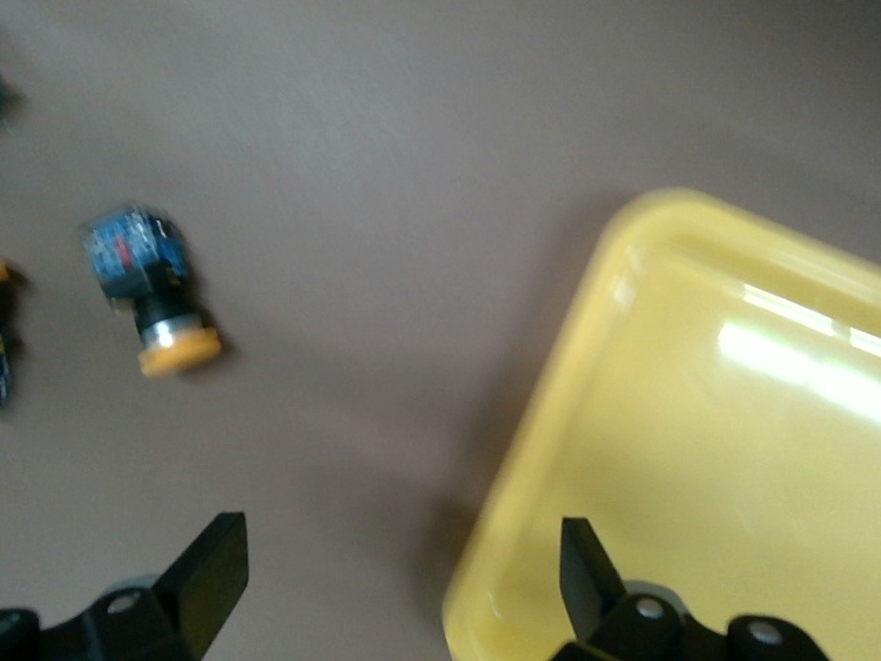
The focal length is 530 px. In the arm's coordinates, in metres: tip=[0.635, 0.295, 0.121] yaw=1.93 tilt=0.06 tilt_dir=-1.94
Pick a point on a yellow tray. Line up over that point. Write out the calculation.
Yellow tray: at (716, 412)
Going straight down, the gripper lands at: (432, 425)
Gap right in the picture ~ 0.152 m
Gap up in the picture ~ 0.006 m
Picture right, in the arm's axes = (cos(yaw), sin(yaw)) = (cos(1.93), sin(1.93)) = (-0.352, 0.936)
Picture up, in the arm's axes = (-sin(yaw), cos(yaw)) = (-0.936, -0.352)
Move = gap right * picture right + gap up * picture up = 0.152 * (-0.352, 0.936) + 0.006 * (-0.936, -0.352) = (-0.059, 0.140) m
Target = tip + move = (0.635, 0.295) + (-0.059, 0.140) = (0.576, 0.435) m
Distance to move = sqrt((-0.059)**2 + 0.140**2) = 0.152 m
Lined up before moving (within 0.02 m)? 0.152 >= 0.02, so no
